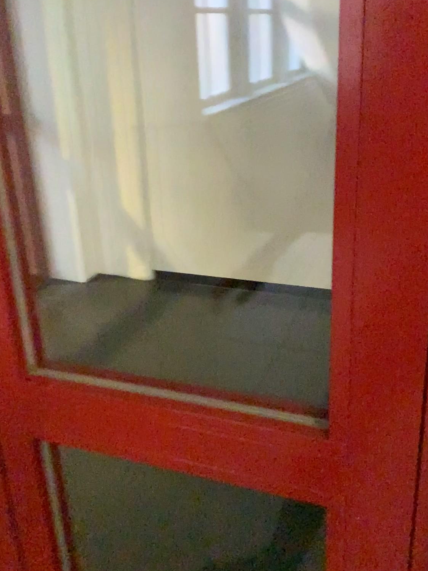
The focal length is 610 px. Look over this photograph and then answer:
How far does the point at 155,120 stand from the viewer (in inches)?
140

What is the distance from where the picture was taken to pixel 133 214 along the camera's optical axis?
3831mm

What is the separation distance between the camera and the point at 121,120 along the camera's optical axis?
11.8ft

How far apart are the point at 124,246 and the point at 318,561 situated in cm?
251

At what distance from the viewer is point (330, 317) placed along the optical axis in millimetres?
642

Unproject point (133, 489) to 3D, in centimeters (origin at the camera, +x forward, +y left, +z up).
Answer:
(219, 29, -72)

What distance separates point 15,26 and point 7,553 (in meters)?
3.16

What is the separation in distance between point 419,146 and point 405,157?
15 mm

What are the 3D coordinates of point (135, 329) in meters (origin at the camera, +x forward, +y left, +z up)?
(3.32, 0.43, -0.24)

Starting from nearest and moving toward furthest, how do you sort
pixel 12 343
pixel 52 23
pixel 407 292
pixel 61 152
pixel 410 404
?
1. pixel 407 292
2. pixel 410 404
3. pixel 12 343
4. pixel 52 23
5. pixel 61 152

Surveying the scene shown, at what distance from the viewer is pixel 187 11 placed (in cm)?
322

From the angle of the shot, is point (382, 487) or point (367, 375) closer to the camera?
point (367, 375)

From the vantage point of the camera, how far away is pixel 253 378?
109 inches

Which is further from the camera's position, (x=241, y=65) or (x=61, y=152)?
(x=61, y=152)

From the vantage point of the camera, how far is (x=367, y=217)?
21.6 inches

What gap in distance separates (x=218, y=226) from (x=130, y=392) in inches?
116

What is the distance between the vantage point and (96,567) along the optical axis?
6.14 feet

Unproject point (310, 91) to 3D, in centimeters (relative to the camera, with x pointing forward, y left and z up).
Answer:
(316, -51, 102)

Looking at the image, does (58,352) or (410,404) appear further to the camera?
(58,352)

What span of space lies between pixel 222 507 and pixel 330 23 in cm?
230

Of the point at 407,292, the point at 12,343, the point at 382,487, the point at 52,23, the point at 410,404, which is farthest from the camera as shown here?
the point at 52,23

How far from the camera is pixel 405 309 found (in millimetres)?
572

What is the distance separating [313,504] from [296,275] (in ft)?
9.15
